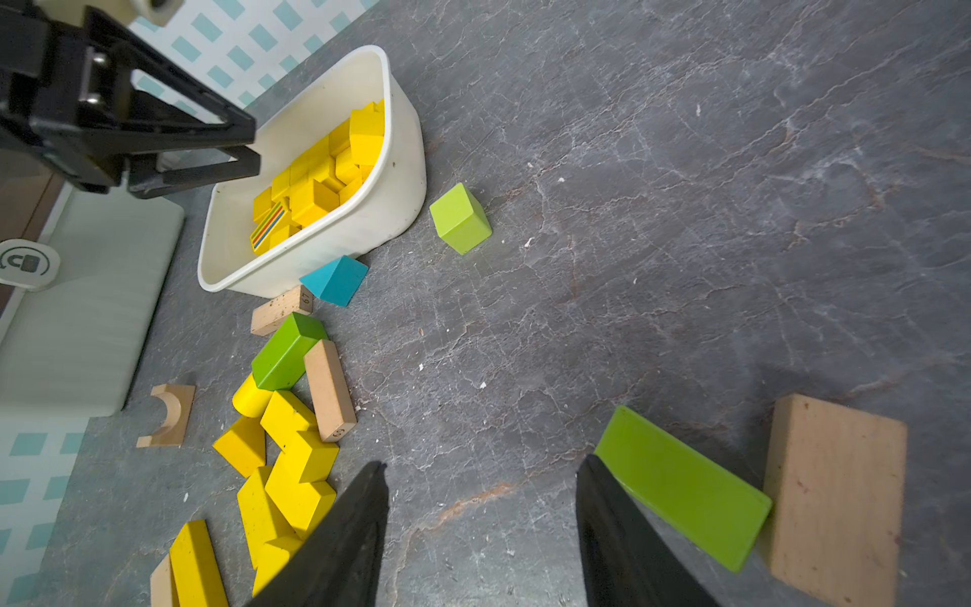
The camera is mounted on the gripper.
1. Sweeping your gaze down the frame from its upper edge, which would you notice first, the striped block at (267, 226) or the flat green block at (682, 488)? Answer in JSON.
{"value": "the striped block"}
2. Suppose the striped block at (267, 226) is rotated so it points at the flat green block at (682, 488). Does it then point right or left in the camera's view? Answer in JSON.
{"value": "right"}
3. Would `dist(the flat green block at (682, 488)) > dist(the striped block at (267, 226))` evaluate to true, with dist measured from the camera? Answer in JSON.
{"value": "no"}
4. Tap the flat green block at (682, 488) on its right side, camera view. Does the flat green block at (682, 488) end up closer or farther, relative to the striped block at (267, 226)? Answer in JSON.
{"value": "closer"}
